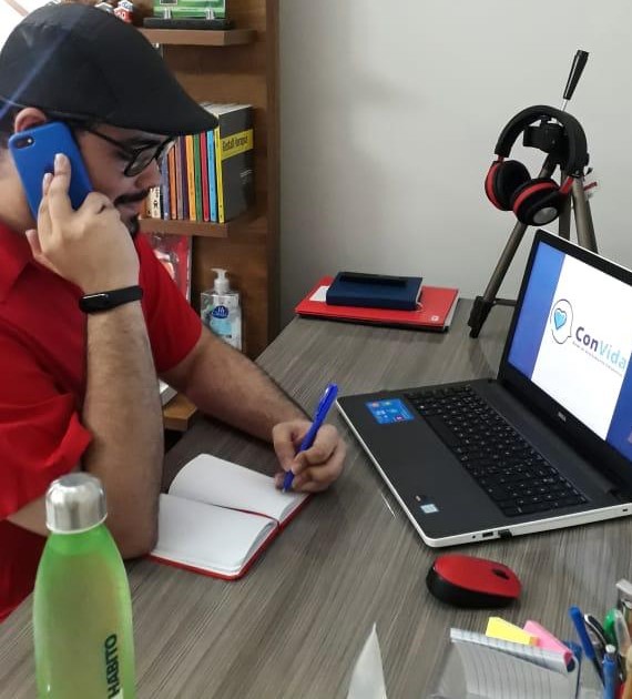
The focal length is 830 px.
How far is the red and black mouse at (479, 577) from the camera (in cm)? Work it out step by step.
Edge pixels: (426, 574), (520, 593)
Actual size ≈ 10.2 cm
Size in pixels = √((520 − 426)² + (593 − 574)²) = 96 px
Depth = focal length × actual size / size in pixels = 830 × 10.2 / 96 = 88.2 cm
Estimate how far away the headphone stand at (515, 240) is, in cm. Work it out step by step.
Edge pixels: (592, 182), (470, 336)
Actual size ≈ 35.2 cm
Size in pixels = √((592 − 470)² + (336 − 182)²) = 196 px
Depth = focal length × actual size / size in pixels = 830 × 35.2 / 196 = 149.1 cm
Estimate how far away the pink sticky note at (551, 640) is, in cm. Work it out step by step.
Edge pixels: (525, 622), (571, 660)
Actual size ≈ 5.7 cm
Size in pixels = √((571 − 525)² + (660 − 622)²) = 60 px
Depth = focal length × actual size / size in pixels = 830 × 5.7 / 60 = 78.8 cm
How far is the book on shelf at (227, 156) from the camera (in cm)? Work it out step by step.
Edge pixels: (227, 104), (238, 216)
Actual size ≈ 24.9 cm
Size in pixels = √((238 − 227)² + (216 − 104)²) = 113 px
Depth = focal length × actual size / size in pixels = 830 × 24.9 / 113 = 182.9 cm
